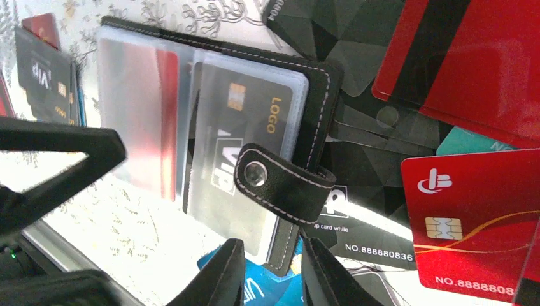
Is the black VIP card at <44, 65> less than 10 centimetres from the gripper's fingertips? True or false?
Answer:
false
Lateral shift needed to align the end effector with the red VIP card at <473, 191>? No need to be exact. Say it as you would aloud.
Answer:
six centimetres right
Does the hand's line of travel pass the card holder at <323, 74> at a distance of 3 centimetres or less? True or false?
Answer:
false
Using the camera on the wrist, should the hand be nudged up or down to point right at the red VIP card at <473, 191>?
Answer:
up
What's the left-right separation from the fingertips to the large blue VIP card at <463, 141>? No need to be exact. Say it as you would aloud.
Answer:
six centimetres right
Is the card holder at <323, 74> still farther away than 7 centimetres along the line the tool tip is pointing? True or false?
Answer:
false
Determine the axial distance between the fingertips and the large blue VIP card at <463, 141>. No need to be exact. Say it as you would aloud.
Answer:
one centimetre
